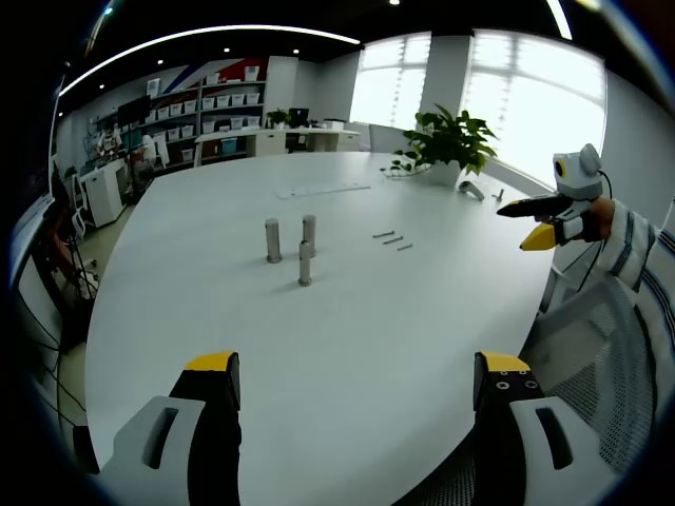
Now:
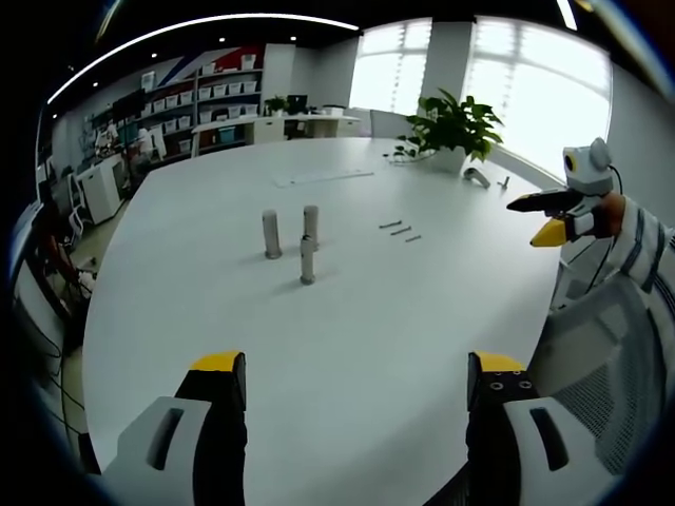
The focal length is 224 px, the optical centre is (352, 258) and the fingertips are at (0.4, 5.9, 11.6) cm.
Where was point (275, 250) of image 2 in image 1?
[276, 255]
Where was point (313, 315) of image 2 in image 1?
[310, 315]
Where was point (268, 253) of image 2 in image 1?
[269, 258]
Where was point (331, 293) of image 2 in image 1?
[328, 297]
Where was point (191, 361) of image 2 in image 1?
[187, 360]
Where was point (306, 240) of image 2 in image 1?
[304, 245]
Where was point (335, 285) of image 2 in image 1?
[332, 289]
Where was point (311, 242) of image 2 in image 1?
[308, 246]
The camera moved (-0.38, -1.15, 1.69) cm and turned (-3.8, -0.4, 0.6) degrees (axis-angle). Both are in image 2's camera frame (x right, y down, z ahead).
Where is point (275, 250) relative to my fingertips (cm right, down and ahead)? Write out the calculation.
Match in image 1: (276, 255)
Lens distortion: small
With the camera's turn undone = (276, 255) rotated by (3.8, 0.4, -0.6) degrees = (277, 241)
Parallax in y = 241 - 250 = -9 px, too small to triangulate
Estimated depth ≈ 29.3 cm
Right of the camera ≈ -10.4 cm
Down from the camera ≈ -1.1 cm
From the fingertips = (right, down, depth) - fingertips = (-10.4, -1.1, 29.3) - (0.4, 5.9, 11.6) = (-10.8, -7.0, 17.7) cm
Between the fingers? no
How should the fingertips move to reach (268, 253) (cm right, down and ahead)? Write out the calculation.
Match in image 1: (269, 258)
Lens distortion: small
With the camera's turn undone = (269, 258) rotated by (3.8, 0.4, -0.6) degrees = (271, 244)
Parallax in y = 244 - 253 = -9 px, too small to triangulate
Estimated depth ≈ 29.3 cm
Right of the camera ≈ -11.6 cm
Down from the camera ≈ -0.6 cm
From the fingertips = (right, down, depth) - fingertips = (-11.6, -0.6, 29.3) - (0.4, 5.9, 11.6) = (-12.0, -6.5, 17.7) cm
Between the fingers? no
